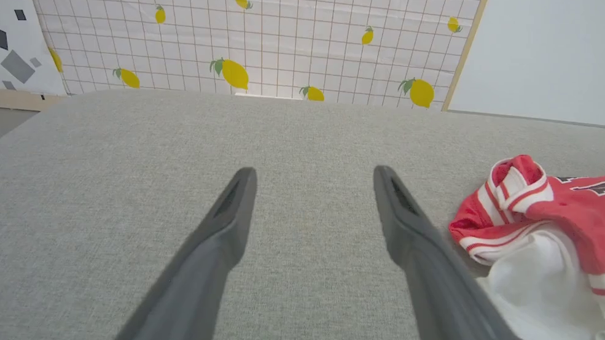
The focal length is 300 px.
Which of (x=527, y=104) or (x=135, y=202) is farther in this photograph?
(x=527, y=104)

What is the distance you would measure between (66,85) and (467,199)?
3.914 ft

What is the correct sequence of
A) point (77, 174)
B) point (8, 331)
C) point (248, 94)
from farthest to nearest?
point (248, 94) → point (77, 174) → point (8, 331)

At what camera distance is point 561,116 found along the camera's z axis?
1140 millimetres

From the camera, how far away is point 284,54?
2.865ft

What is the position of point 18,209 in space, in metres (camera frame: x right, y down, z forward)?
(-0.224, 0.032, 0.229)

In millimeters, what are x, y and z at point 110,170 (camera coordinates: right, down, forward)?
(-174, 0, 268)

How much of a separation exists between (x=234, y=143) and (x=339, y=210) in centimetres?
13.7

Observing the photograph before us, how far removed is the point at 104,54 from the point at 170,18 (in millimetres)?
254

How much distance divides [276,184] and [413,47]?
0.77m

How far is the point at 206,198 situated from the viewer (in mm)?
245

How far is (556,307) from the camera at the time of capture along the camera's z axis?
0.19 meters

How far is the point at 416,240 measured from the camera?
0.08 meters

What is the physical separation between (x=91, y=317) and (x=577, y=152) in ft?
1.71

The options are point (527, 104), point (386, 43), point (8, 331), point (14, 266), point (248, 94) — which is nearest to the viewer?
point (8, 331)

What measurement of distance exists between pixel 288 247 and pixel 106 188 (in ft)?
0.54

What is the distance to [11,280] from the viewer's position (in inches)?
7.22

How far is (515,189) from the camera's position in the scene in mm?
219

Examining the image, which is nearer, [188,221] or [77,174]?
[188,221]

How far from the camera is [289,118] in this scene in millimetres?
377

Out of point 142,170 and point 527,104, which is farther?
point 527,104

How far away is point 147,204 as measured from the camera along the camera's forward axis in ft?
0.78

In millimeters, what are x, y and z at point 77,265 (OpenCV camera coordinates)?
(-147, 62, 194)
